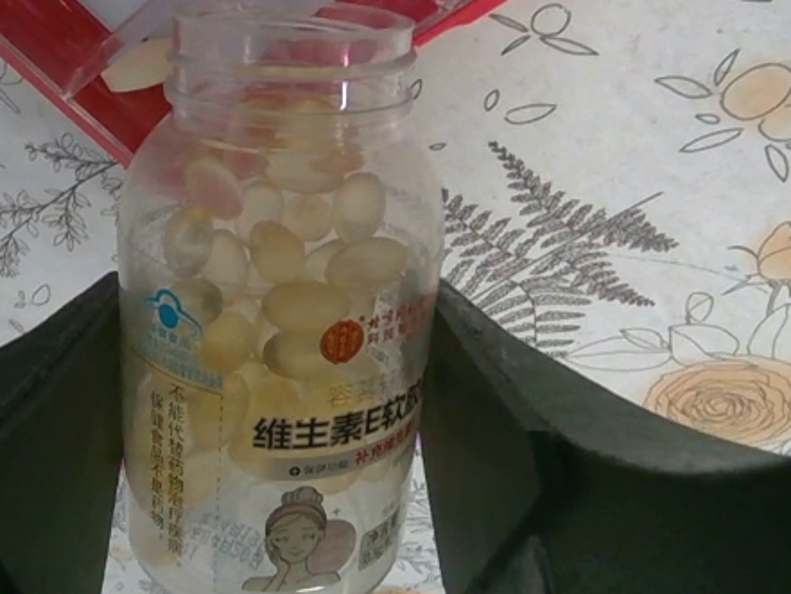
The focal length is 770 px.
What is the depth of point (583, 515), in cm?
6.1
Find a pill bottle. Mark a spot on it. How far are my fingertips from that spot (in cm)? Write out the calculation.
Where the fingertips would meet: pixel (273, 285), depth ≈ 14.9 cm
Pill bottle: pixel (278, 207), depth ≈ 9.6 cm
Ahead = object depth - fingertip depth = 9.6 - 14.9 = -5.3 cm
Right of the fingertips ≈ 0.1 cm
Down from the fingertips ≈ -1.6 cm
Straight-line distance = √(ahead² + right² + down²) = √((-5.3)² + 0.1² + (-1.6)²) = 5.5 cm
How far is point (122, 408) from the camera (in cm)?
12.3
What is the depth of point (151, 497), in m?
0.114
